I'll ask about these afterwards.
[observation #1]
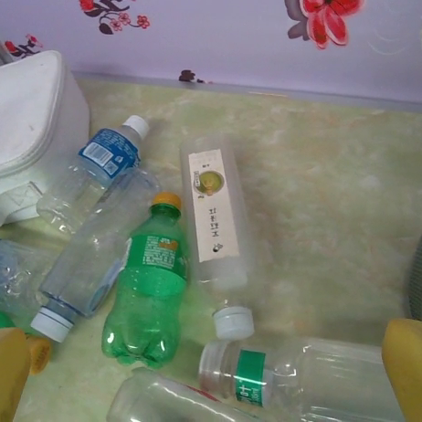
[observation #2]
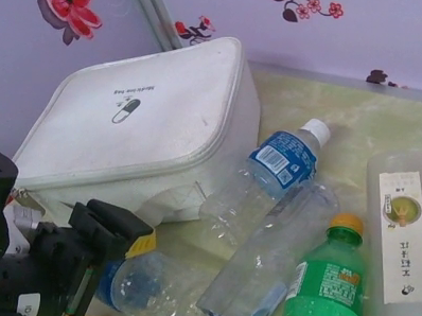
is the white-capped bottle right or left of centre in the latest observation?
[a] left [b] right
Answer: [b]
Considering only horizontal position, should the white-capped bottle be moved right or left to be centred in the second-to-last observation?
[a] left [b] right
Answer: [b]
